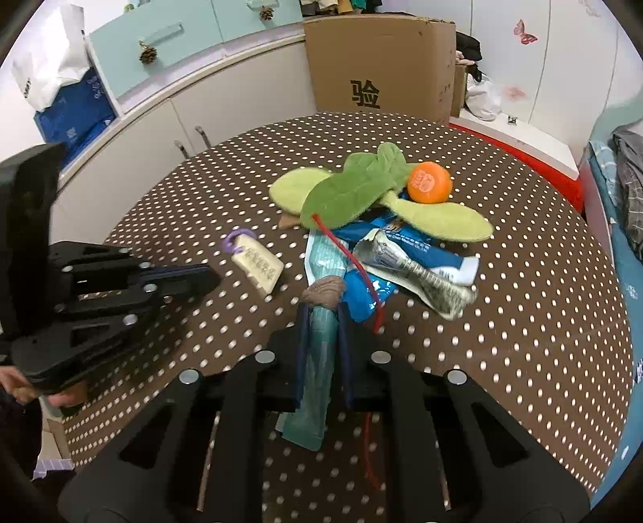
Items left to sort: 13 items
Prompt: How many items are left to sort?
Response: There are 13 items left to sort.

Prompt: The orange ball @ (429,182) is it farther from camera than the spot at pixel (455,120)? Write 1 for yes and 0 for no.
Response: 0

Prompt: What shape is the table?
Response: The table is round.

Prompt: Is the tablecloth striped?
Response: No, it's polka-dotted.

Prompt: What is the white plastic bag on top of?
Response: A blue bag.

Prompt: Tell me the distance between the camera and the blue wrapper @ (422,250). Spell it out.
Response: five inches

